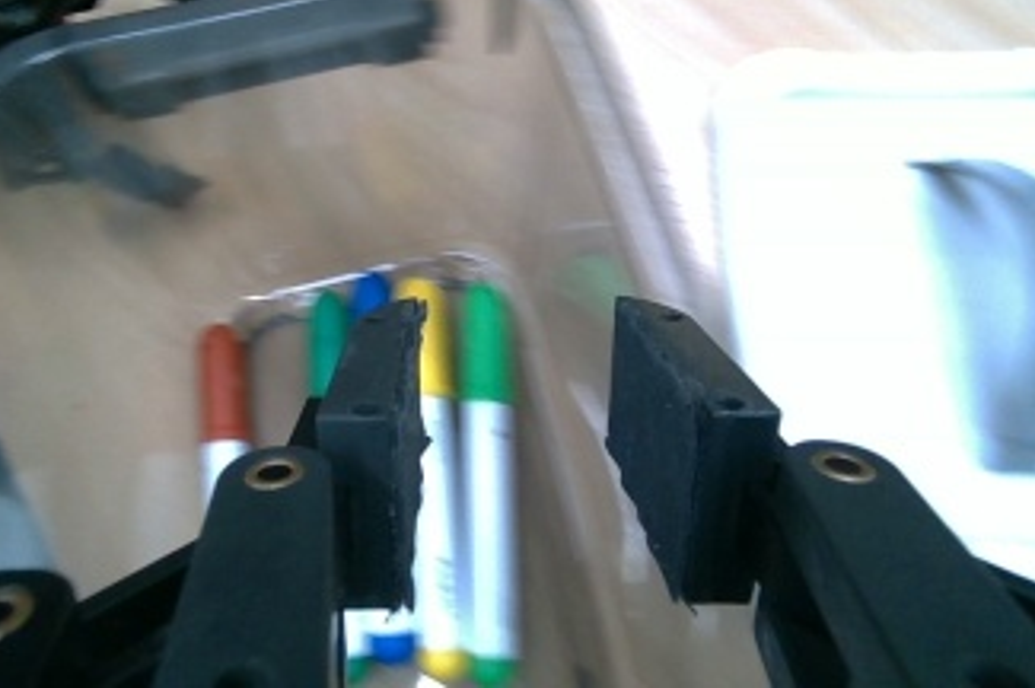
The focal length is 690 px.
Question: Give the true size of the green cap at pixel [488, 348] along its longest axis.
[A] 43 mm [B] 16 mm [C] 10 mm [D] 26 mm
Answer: A

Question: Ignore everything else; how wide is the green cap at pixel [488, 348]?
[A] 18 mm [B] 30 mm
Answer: A

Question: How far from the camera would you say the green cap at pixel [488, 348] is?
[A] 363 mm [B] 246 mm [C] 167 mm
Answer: B

